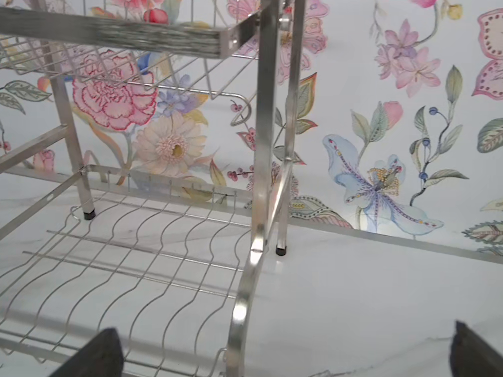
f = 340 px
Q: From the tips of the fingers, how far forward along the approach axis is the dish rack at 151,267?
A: 29 centimetres.
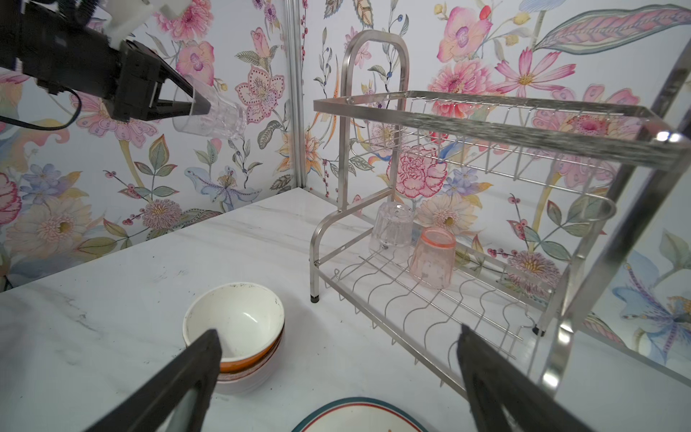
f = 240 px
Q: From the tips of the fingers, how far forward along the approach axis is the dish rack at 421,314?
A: 24 centimetres.
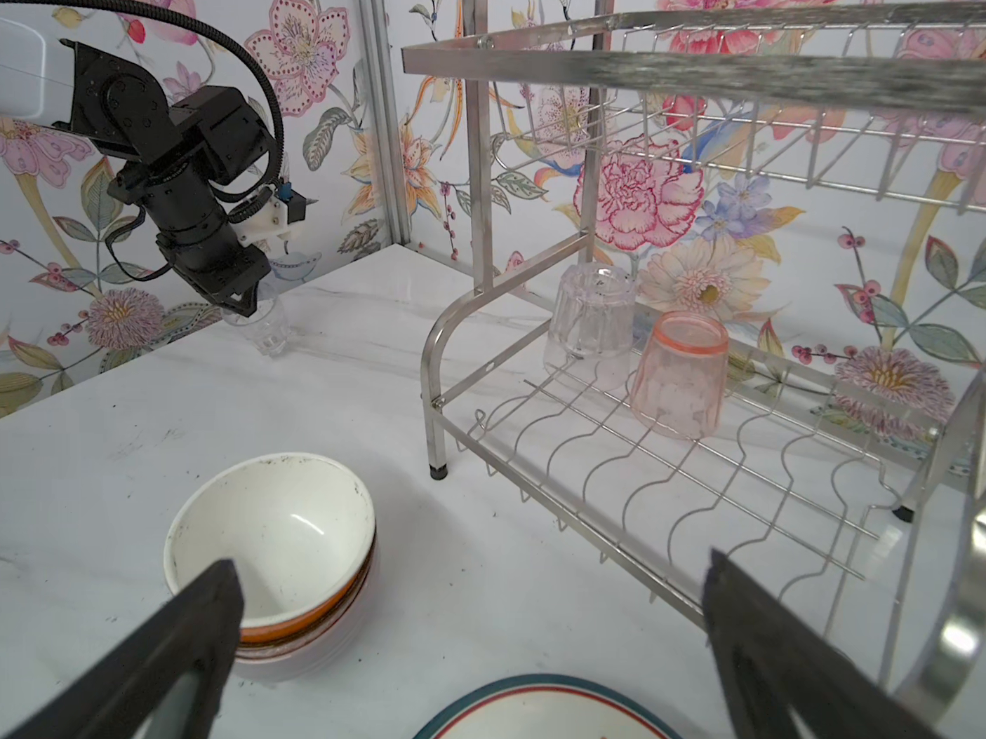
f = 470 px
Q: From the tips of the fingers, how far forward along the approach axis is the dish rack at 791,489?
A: 24 centimetres.
